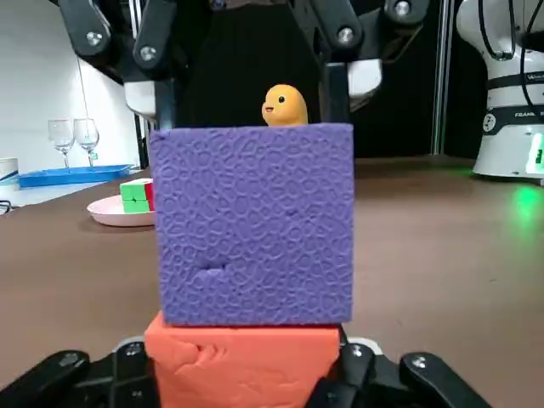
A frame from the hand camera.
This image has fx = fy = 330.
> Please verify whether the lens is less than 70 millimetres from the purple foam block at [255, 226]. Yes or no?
No.
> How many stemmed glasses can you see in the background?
There are two stemmed glasses.
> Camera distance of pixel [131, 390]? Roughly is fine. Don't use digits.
Eighty-one millimetres.
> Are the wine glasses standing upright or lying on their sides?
The wine glasses are standing upright.
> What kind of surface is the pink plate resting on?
A brown tabletop
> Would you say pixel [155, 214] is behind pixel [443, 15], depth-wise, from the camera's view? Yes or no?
No.
